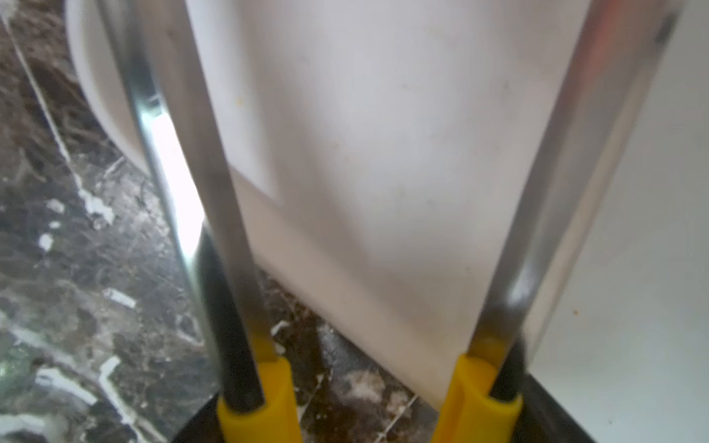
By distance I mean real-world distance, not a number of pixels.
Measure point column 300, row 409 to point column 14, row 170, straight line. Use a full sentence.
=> In the real scene, point column 300, row 409 and point column 14, row 170 are separated by 0.101 m, point to point.
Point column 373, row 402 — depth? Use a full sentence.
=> Point column 373, row 402 lies at roughly 0.116 m from the camera.
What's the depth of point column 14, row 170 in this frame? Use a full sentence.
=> Point column 14, row 170 has a depth from the camera of 0.093 m.
